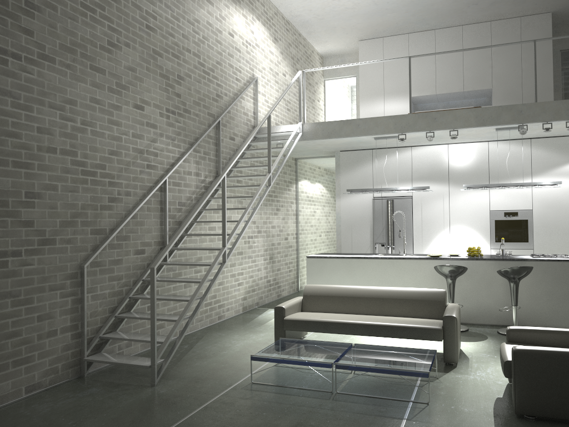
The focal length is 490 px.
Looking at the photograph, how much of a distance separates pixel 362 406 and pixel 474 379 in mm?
1361

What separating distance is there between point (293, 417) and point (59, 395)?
7.14ft

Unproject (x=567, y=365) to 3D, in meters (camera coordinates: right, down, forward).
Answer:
(2.10, 1.13, 3.67)

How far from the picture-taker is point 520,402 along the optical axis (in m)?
3.78

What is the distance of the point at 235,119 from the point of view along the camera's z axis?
27.4ft

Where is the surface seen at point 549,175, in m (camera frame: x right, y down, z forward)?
(4.65, -0.67, 8.65)

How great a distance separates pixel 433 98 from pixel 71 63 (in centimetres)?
901

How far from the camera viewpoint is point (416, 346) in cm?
604

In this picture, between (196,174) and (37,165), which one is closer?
(37,165)

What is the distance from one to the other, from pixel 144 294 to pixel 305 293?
204cm

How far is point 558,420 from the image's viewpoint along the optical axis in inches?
148

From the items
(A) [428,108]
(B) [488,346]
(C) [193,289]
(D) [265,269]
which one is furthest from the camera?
(A) [428,108]

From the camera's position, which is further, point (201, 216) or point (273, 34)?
point (273, 34)

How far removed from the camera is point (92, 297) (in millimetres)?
5191

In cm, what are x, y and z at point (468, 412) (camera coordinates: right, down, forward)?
(146, 159, 393)

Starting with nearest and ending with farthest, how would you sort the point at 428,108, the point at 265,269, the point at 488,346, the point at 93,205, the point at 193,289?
the point at 93,205 < the point at 488,346 < the point at 193,289 < the point at 265,269 < the point at 428,108

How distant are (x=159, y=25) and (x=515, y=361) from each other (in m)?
5.57

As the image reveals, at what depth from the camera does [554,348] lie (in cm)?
378

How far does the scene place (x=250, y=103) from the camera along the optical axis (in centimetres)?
892

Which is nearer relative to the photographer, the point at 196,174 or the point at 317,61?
the point at 196,174

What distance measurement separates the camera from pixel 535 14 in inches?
421

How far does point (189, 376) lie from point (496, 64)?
962 centimetres

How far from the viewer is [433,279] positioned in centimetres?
751
